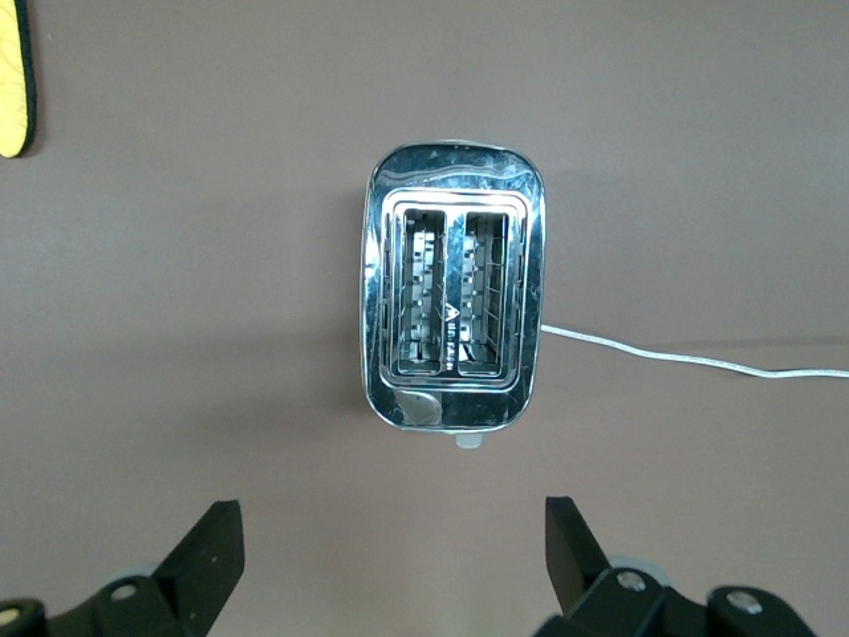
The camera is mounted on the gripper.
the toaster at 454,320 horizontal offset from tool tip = 36 millimeters to the right
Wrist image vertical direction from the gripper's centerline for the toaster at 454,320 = up
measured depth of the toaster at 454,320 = 445 millimeters
